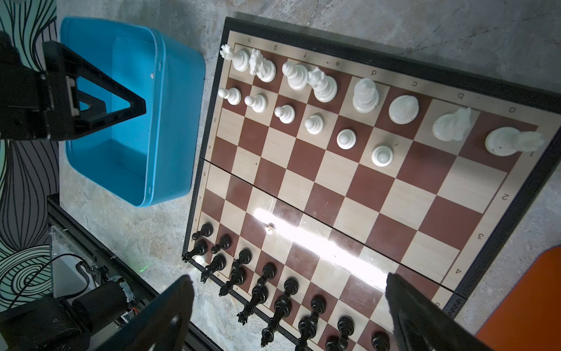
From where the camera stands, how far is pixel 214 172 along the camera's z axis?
0.777 feet

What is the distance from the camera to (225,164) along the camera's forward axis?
0.751 ft

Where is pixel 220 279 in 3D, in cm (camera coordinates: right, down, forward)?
(-8.9, 13.1, 25.9)

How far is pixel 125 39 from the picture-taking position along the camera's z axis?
28.6 centimetres

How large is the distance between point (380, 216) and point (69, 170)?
58.3cm

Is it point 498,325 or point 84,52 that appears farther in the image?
point 84,52

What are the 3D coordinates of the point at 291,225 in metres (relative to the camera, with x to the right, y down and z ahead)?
(0.003, 0.051, 0.207)

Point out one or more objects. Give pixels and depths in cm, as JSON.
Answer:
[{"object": "board", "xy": [334, 188], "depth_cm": 18.4}]

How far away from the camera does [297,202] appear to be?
0.658ft

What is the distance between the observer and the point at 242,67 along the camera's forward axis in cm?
19.8

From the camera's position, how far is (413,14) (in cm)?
15.7

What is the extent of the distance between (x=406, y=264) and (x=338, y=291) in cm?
6.9

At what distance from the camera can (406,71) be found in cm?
15.2

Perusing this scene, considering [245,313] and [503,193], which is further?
[245,313]

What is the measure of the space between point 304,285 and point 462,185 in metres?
0.165

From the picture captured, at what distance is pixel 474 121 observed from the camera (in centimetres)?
14.1

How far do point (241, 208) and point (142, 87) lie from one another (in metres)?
0.227

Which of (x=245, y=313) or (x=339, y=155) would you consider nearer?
(x=339, y=155)
